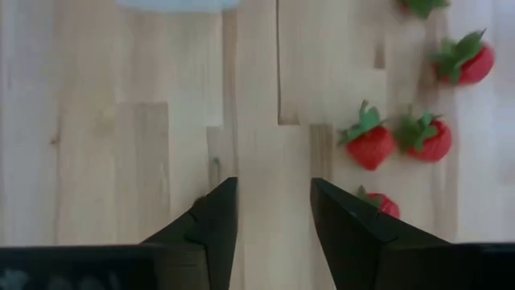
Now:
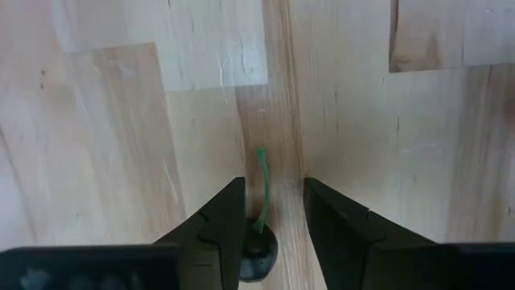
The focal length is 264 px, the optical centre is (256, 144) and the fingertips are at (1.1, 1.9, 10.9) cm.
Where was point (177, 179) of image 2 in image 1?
[168, 177]
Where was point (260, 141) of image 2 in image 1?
[216, 155]
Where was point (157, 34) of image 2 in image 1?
[169, 96]
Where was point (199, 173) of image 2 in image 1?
[181, 173]
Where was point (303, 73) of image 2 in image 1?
[239, 123]
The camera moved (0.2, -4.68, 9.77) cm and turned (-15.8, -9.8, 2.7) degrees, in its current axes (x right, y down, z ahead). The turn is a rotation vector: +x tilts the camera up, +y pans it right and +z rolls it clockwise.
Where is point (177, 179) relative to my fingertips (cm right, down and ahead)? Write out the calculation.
Match in image 1: (168, 177)
Lens distortion: small
Without the rotation = (168, 177) rotated by (15.8, 9.8, -2.7) degrees = (216, 107)
Shift in y = 107 - 179 = -72 px
Pixels from centre = 107 - 144 = -37 px
Depth = (focal length * move down - pixels from centre * move ahead) / shift = (264 * (-4.68) - (-37) * 9.77) / (-72) = (-1235.52 - (-361.49)) / (-72) = -874.03 / (-72) = 12.1 cm
Right of the camera = (x - centre x) * depth / focal length = (177 - 256) * 12.1 / 264 = -3.6 cm
Down from the camera = (y - centre y) * depth / focal length = (179 - 144) * 12.1 / 264 = 1.6 cm
From the fingertips = (right, down, depth) - fingertips = (-3.6, 1.6, 12.1) - (1.1, 1.9, 10.9) = (-4.7, -0.3, 1.2) cm
If I closed now, would that point be between the fingertips? maybe
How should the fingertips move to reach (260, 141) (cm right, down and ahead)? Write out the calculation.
Match in image 1: (216, 155)
Lens distortion: small
Without the rotation = (216, 155) rotated by (15.8, 9.8, -2.7) degrees = (260, 82)
Shift in y = 82 - 141 = -59 px
Pixels from centre = 82 - 144 = -62 px
Depth = (focal length * move down - pixels from centre * move ahead) / shift = (264 * (-4.68) - (-62) * 9.77) / (-59) = (-1235.52 - (-605.74)) / (-59) = -629.78 / (-59) = 10.7 cm
Right of the camera = (x - centre x) * depth / focal length = (260 - 256) * 10.7 / 264 = 0.2 cm
Down from the camera = (y - centre y) * depth / focal length = (141 - 144) * 10.7 / 264 = -0.1 cm
From the fingertips = (right, down, depth) - fingertips = (0.2, -0.1, 10.7) - (1.1, 1.9, 10.9) = (-0.9, -2.0, -0.2) cm
If I closed now, would that point be between the fingertips? no
